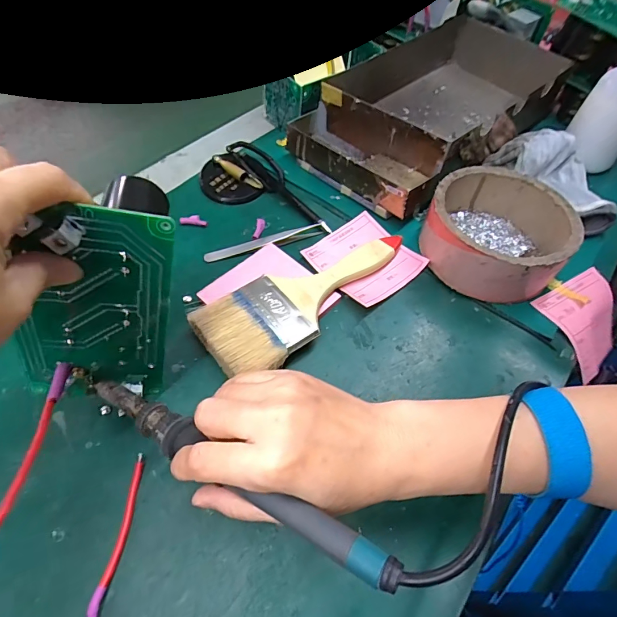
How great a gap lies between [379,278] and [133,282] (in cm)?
21.5

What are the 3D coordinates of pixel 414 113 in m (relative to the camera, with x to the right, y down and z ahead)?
(0.133, -0.243, 0.498)

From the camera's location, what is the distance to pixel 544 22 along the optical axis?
558 millimetres

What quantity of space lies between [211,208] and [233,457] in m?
0.284

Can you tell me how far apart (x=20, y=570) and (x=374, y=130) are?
434 mm

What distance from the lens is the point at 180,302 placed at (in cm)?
33.1

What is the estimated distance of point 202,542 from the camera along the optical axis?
0.235m

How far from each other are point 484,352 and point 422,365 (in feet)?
0.177

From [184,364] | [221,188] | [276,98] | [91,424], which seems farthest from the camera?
[276,98]

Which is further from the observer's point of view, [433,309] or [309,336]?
[433,309]

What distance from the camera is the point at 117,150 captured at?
1.504 ft

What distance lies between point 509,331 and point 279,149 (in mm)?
308

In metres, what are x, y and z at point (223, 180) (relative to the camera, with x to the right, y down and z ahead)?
(-0.087, -0.132, 0.409)

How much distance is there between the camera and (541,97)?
18.06 inches

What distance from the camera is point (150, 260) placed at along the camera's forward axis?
19.8 centimetres

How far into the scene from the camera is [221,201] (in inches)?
15.87

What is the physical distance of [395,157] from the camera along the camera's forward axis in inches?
15.80

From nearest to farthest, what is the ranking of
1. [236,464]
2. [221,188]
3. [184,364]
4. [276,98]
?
[236,464], [184,364], [221,188], [276,98]

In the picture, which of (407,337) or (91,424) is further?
(407,337)

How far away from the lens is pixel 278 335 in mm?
293

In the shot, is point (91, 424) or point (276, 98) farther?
point (276, 98)

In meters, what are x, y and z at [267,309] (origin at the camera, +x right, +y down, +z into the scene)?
(-0.032, 0.001, 0.304)

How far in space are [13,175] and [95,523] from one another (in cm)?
20.4
